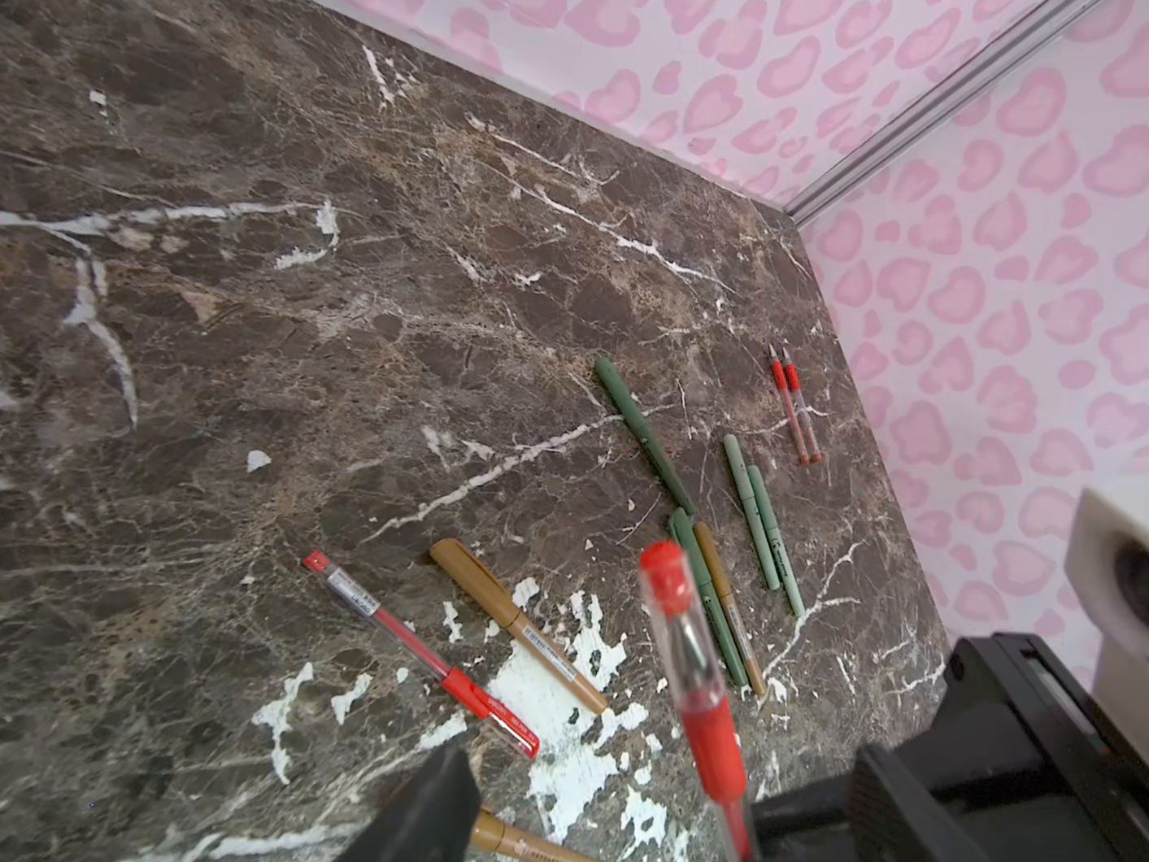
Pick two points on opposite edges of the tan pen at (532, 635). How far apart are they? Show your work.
Real size ~ 13.6 cm
Edge pixels: (438, 541), (605, 709)
Size in the image = sqrt((605 - 438)**2 + (709 - 541)**2) = 237 px
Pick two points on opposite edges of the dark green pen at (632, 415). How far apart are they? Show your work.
Real size ~ 13.8 cm
Edge pixels: (597, 358), (692, 513)
Size in the image = sqrt((692 - 597)**2 + (513 - 358)**2) = 182 px
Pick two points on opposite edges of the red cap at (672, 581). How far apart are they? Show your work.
Real size ~ 1.3 cm
Edge pixels: (655, 544), (685, 609)
Size in the image = sqrt((685 - 655)**2 + (609 - 544)**2) = 72 px
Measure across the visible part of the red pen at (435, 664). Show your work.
Real size ~ 14.6 cm
Edge pixels: (307, 556), (538, 751)
Size in the image = sqrt((538 - 307)**2 + (751 - 556)**2) = 302 px
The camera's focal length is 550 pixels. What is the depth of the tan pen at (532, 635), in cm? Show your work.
Depth = focal length * real size / size in the image = 550 * 13.6 / 237 = 31.6 cm
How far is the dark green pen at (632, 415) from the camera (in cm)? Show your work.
Depth = focal length * real size / size in the image = 550 * 13.8 / 182 = 41.7 cm
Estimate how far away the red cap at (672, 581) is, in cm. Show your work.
Depth = focal length * real size / size in the image = 550 * 1.3 / 72 = 9.9 cm
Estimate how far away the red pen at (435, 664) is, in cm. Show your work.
Depth = focal length * real size / size in the image = 550 * 14.6 / 302 = 26.6 cm
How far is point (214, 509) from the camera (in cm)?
23.7
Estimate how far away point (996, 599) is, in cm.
76.8
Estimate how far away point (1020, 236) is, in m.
0.703
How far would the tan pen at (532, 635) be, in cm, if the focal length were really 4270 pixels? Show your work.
Depth = focal length * real size / size in the image = 4270 * 13.6 / 237 = 245.0 cm
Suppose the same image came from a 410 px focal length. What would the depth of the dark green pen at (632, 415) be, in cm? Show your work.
Depth = focal length * real size / size in the image = 410 * 13.8 / 182 = 31.1 cm
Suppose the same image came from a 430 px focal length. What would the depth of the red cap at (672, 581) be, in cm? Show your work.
Depth = focal length * real size / size in the image = 430 * 1.3 / 72 = 7.8 cm
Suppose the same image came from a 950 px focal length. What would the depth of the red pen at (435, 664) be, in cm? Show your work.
Depth = focal length * real size / size in the image = 950 * 14.6 / 302 = 45.9 cm
